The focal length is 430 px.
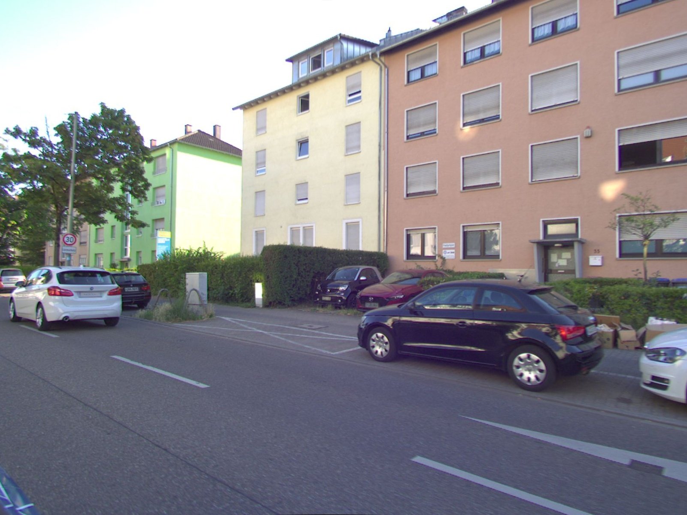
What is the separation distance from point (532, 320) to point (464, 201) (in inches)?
545

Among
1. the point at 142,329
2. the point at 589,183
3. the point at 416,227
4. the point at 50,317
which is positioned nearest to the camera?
the point at 50,317

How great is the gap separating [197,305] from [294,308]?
361 centimetres

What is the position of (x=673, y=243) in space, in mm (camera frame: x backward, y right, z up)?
(-14533, 10897, 439)

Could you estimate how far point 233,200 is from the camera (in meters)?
39.4

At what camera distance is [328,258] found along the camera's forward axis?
1744cm

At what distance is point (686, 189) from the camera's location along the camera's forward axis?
14.2m

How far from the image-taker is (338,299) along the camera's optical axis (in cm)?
1494

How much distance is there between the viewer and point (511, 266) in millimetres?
17637

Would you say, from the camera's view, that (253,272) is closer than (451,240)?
Yes

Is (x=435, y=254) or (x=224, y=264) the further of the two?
(x=435, y=254)

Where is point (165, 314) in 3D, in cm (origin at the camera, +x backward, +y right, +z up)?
(-1302, -548, -172)

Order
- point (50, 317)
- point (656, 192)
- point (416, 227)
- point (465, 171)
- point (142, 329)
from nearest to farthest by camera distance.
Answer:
point (50, 317) → point (142, 329) → point (656, 192) → point (465, 171) → point (416, 227)

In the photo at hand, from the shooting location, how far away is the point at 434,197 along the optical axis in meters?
19.9

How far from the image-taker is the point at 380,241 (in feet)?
71.5

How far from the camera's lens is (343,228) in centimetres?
2347

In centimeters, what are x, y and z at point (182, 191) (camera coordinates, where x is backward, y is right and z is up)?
(-3545, -1348, 536)

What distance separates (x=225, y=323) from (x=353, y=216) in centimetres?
1233

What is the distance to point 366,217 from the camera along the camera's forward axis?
2247cm

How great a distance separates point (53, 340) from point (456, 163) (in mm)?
16354

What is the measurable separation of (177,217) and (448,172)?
24.2 m

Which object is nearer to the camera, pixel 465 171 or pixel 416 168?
pixel 465 171

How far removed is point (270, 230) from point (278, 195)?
2.25 m
